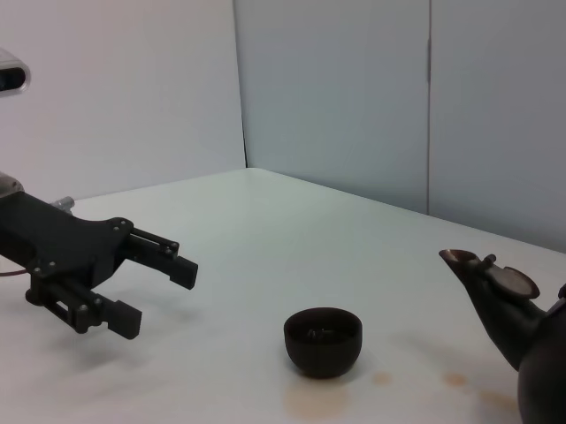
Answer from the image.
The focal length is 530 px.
The z-distance from the camera to the spot at pixel column 404, row 60 is 25 inches.
The z-distance from the camera to the spot at pixel column 35, row 66 is 29 inches.
The z-distance from the camera to the spot at pixel column 345, row 95 is 29 inches.
The z-distance from the camera to the spot at pixel column 275, row 269 is 20 inches.
The z-distance from the camera to the spot at pixel column 195, row 335 is 16 inches.
